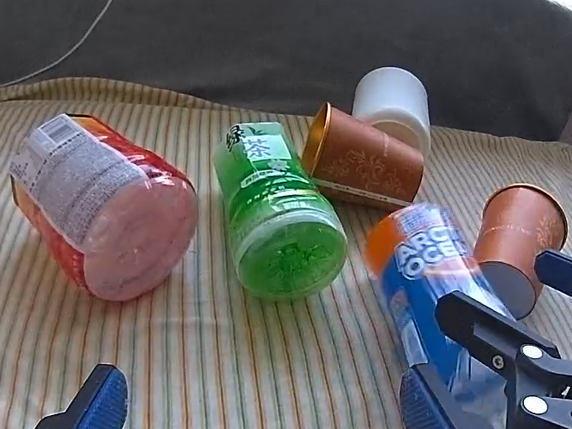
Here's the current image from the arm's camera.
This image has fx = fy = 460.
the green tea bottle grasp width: 5.9cm.
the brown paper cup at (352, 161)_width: 5.9cm.
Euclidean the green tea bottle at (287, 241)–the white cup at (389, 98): 19.4cm.
